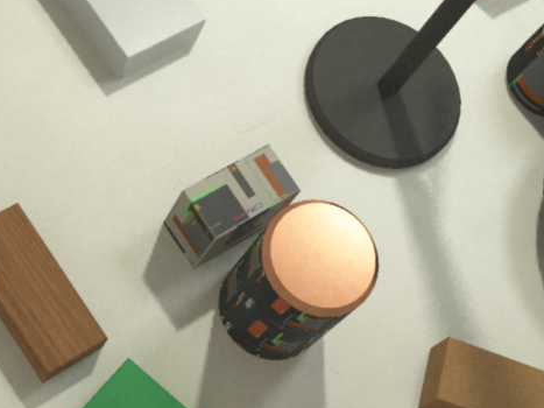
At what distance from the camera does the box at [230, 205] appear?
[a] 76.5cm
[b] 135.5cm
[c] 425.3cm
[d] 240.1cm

[a] 76.5cm

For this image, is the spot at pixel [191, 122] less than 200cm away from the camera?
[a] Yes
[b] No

[a] Yes

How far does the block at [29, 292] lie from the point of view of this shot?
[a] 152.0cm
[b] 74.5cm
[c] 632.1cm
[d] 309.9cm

[b] 74.5cm

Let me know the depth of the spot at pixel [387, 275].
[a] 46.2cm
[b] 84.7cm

[b] 84.7cm

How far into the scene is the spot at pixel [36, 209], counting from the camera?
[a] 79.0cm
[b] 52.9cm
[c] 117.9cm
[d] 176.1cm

[a] 79.0cm

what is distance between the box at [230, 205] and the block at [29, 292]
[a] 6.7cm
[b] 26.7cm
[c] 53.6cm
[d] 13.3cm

[d] 13.3cm

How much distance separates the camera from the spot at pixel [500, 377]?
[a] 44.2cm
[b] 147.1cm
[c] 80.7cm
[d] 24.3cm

[c] 80.7cm

